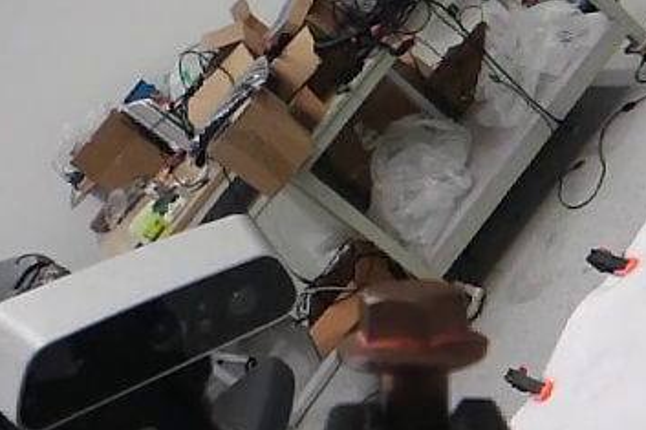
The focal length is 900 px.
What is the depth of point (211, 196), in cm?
237.9
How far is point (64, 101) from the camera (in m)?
3.701
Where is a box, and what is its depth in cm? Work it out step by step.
Pixel: (119, 156)
Opposite edges: (98, 184), (142, 133)
Size in the image = sqrt((142 - 98)^2 + (184 - 133)^2) = 67 px
True size ≈ 24.4 cm
Depth = focal length * true size / size in the image = 900 * 24.4 / 67 = 327.8 cm
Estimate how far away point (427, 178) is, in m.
2.599
